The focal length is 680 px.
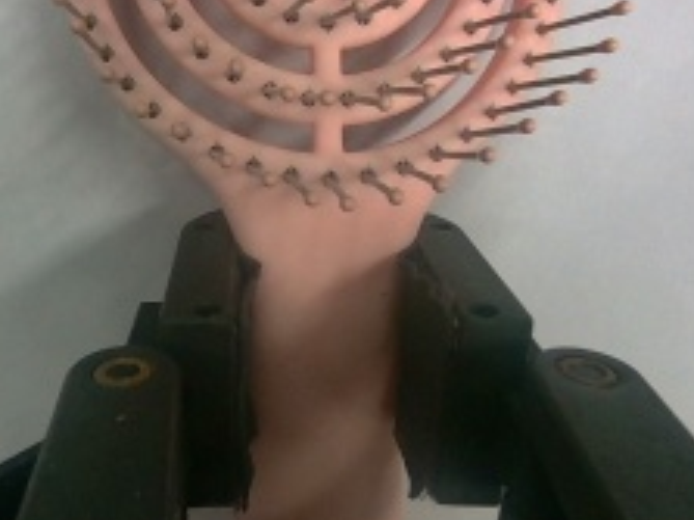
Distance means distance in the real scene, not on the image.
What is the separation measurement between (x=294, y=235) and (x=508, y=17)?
0.126 feet

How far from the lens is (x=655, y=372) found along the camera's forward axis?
15.1 centimetres

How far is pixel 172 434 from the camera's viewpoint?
6.2 cm

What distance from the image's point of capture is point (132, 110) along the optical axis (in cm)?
8.2

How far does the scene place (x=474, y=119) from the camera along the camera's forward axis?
9.1 cm

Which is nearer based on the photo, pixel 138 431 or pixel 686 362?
pixel 138 431

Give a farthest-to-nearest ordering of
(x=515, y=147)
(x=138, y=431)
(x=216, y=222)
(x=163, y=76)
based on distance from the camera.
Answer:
(x=515, y=147), (x=216, y=222), (x=163, y=76), (x=138, y=431)

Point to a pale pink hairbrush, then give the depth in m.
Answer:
(325, 54), 0.084 m

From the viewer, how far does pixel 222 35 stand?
8.3cm

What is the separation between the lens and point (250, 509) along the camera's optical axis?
96mm

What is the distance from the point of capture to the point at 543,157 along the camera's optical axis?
13.8 cm

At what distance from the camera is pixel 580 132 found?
0.14m

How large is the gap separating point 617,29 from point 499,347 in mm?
87

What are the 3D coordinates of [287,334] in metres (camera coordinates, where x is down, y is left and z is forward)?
(0.010, 0.008, 0.092)

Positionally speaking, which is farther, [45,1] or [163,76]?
[45,1]

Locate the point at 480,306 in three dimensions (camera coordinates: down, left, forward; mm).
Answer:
(5, -15, 81)
